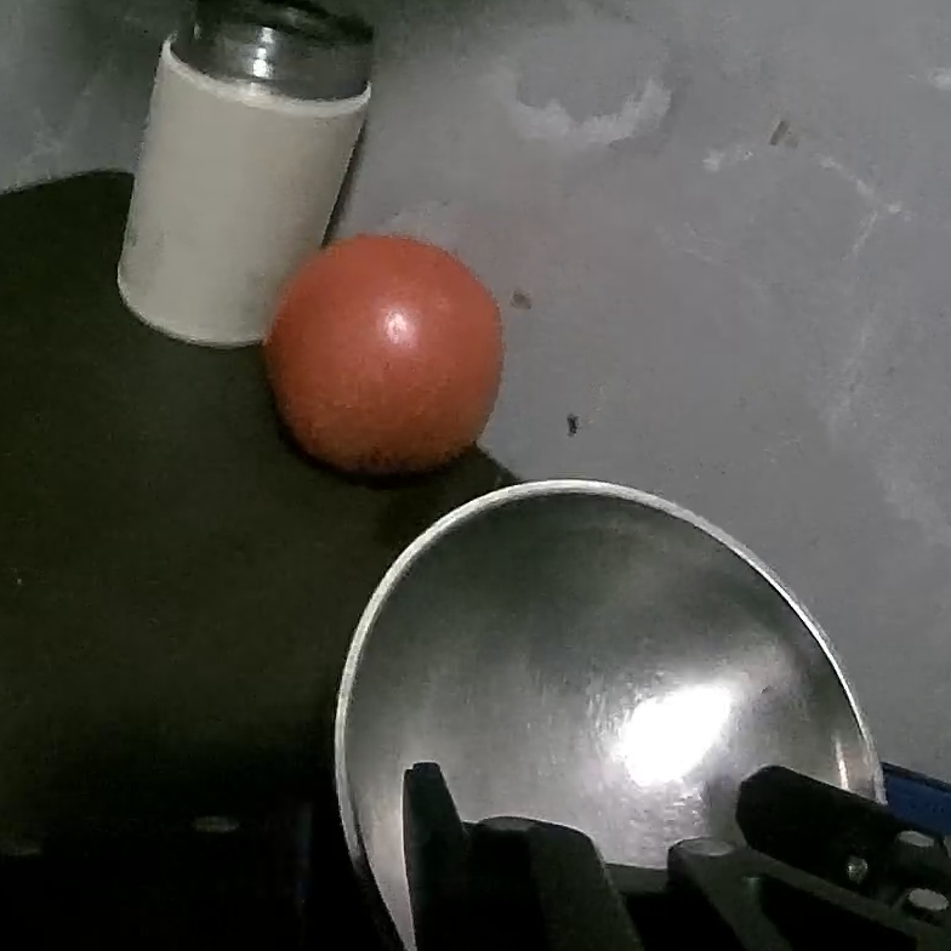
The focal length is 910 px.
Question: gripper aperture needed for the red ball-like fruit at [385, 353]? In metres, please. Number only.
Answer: 0.067

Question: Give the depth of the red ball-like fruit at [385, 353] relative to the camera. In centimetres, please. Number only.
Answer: 23.6

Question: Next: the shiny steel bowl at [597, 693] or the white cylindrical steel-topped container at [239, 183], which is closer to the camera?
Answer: shiny steel bowl

